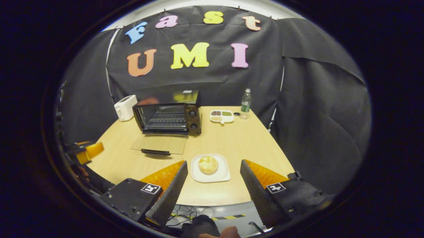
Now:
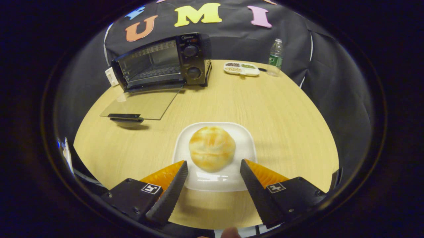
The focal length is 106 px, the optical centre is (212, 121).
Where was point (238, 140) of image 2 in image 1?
[220, 162]
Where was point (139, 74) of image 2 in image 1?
[152, 119]
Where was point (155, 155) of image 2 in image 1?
hidden
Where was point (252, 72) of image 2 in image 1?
[229, 120]
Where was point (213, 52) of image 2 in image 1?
[202, 97]
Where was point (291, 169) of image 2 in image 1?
hidden
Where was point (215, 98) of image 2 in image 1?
[207, 141]
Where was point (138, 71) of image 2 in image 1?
[150, 116]
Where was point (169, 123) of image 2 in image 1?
[184, 156]
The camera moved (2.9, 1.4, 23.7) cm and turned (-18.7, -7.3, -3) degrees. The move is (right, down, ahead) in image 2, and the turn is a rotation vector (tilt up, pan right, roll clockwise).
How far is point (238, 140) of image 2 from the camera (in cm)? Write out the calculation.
Same point in image 1: (220, 162)
Lens distortion: too large to triangulate
Estimated depth ≈ 18.6 cm
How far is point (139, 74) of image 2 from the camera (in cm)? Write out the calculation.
Same point in image 1: (152, 119)
Lens distortion: too large to triangulate
Estimated depth ≈ 33.1 cm
